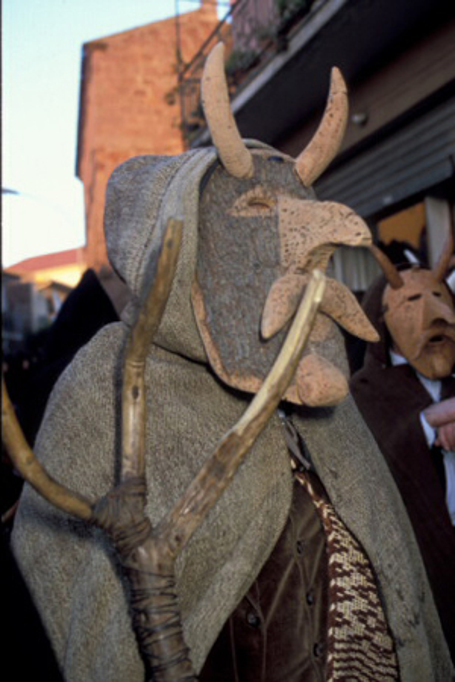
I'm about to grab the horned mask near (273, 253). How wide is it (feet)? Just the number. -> 0.7
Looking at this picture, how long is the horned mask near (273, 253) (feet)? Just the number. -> 1.4
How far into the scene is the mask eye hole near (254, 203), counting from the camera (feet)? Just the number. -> 4.3
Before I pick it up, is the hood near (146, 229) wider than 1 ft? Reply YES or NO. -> NO
